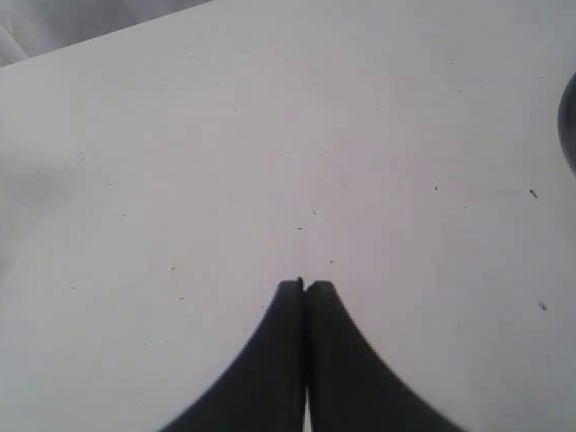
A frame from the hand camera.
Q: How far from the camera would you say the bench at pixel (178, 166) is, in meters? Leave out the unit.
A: 0.433
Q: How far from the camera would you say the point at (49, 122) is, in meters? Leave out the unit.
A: 0.575
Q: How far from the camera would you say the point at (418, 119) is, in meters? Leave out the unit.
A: 0.379
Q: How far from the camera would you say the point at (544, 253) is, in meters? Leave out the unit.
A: 0.266
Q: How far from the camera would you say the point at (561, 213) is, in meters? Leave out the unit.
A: 0.281
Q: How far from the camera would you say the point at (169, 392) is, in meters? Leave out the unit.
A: 0.280
